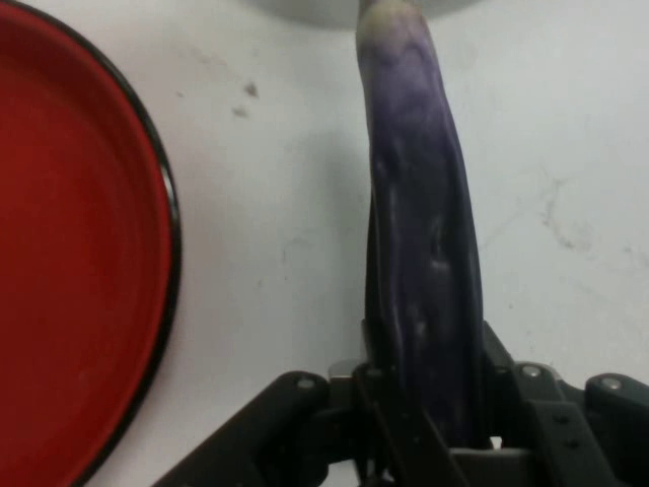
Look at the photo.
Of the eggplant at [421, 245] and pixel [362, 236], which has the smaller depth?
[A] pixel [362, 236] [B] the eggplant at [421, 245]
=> [B]
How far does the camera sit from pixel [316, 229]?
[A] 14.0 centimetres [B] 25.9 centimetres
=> [B]
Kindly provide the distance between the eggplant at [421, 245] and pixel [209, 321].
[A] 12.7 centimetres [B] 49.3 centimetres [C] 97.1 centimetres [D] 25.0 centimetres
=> [A]
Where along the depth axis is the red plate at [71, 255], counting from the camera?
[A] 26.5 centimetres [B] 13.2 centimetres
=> [A]
